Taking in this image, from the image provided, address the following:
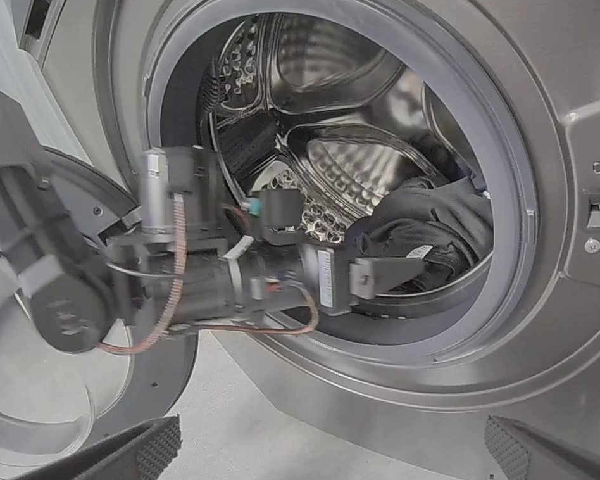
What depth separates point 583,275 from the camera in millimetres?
138

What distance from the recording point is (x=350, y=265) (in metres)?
0.23

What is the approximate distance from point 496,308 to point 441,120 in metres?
0.30

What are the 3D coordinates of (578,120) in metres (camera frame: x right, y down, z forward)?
(0.115, -0.052, 0.105)

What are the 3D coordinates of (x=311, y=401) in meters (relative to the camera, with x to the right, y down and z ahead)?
(0.015, 0.246, 0.468)

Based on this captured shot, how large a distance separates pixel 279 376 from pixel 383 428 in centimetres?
16.9

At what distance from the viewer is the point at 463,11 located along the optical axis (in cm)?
11.0

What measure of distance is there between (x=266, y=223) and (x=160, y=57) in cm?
14.6

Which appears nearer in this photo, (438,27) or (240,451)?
(438,27)

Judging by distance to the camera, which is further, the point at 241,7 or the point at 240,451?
the point at 240,451

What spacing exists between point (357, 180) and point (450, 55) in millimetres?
446

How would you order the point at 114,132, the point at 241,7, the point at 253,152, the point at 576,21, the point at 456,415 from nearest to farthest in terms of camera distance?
the point at 576,21, the point at 241,7, the point at 456,415, the point at 114,132, the point at 253,152

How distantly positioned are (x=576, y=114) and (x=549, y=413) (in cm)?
23.8

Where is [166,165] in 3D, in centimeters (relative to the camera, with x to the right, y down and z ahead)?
(-8.8, -4.9, 20.7)

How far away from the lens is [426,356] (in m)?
0.25

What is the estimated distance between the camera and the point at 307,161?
1.966ft

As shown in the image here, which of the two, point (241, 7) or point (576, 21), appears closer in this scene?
point (576, 21)

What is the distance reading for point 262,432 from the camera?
0.61 metres

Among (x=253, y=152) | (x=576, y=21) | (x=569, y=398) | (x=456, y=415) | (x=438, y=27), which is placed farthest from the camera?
(x=253, y=152)

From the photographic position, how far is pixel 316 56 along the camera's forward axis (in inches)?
18.38

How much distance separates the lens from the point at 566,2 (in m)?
0.08

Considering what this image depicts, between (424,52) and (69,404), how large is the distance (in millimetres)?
532

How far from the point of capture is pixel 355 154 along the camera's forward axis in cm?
53.4
